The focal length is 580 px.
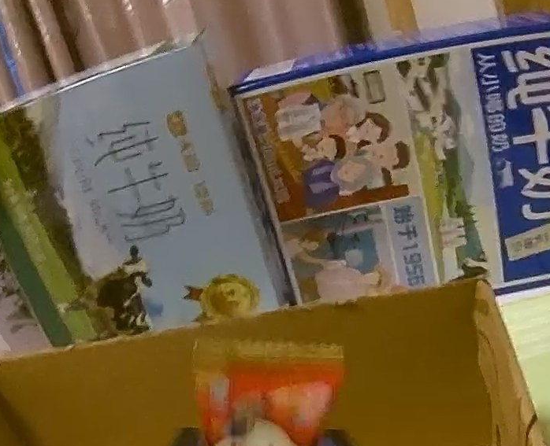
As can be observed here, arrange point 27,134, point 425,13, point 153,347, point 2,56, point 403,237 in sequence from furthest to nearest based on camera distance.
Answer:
point 2,56 → point 425,13 → point 403,237 → point 27,134 → point 153,347

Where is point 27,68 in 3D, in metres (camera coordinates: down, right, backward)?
(-0.374, -0.565, -1.255)

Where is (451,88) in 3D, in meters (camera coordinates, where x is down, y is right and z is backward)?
(-0.105, 0.133, -0.430)

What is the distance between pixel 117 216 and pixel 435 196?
0.250 m

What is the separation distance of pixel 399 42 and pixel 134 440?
35.9cm

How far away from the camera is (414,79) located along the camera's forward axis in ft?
1.413

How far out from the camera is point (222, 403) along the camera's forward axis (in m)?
0.139

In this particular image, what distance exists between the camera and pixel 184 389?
13.49 inches

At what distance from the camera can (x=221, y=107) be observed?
16.44 inches

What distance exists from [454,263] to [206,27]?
95.0 centimetres

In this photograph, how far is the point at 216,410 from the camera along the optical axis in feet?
0.453

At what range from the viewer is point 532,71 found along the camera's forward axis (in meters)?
0.416

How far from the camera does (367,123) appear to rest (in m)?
0.448

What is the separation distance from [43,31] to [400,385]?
4.027ft

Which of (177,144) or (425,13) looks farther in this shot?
(425,13)

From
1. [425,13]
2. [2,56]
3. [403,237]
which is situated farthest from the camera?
[2,56]

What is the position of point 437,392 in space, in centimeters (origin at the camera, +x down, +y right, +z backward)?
(9.6, 9.5, -32.2)

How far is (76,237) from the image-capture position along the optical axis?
444 mm

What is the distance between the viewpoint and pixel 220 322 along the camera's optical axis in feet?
1.053

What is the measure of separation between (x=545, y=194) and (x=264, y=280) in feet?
0.798

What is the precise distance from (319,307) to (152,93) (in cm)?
19.8

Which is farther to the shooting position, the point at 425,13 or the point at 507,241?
the point at 425,13

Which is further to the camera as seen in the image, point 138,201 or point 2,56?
point 2,56
